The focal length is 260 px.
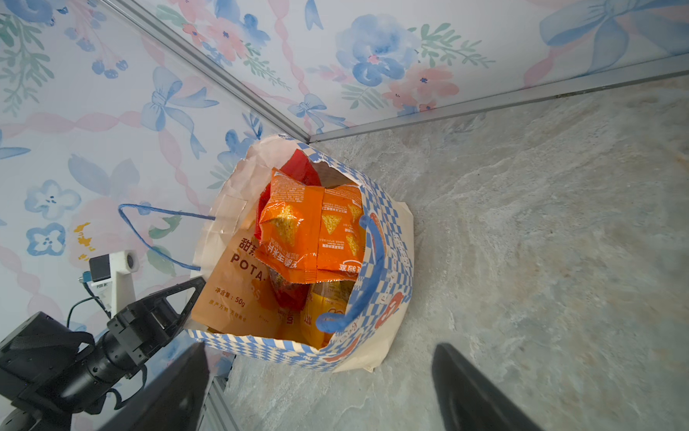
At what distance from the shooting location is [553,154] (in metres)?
0.369

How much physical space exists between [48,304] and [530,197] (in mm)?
853

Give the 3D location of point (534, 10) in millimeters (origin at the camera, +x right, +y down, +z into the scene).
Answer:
(234, -237, 336)

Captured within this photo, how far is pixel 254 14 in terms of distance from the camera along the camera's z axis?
46.5cm

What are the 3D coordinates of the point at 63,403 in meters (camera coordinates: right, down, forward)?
(-0.336, 0.210, 0.287)

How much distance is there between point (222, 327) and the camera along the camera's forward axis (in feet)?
1.007

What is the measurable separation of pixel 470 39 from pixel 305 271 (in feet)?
1.283

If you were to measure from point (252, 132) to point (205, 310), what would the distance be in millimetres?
580

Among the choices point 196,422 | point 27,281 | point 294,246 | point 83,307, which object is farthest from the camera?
point 83,307

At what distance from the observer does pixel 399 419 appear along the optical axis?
383 mm

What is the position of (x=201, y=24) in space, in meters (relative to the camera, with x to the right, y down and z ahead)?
(-0.308, -0.384, 0.525)

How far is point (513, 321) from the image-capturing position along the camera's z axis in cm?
33.9

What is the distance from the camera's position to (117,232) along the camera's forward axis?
0.535 meters

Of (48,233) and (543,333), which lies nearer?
(543,333)

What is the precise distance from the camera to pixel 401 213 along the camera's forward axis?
1.430 ft

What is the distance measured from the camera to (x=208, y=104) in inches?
26.03

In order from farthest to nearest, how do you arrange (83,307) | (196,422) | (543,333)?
(83,307), (543,333), (196,422)

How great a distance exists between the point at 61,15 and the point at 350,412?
0.875 m

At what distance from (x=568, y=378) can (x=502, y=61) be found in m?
0.392

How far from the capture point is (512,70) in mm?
417

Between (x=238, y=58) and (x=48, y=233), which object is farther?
(x=238, y=58)

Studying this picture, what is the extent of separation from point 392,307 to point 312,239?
0.431 feet

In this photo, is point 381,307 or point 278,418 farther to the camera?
point 278,418
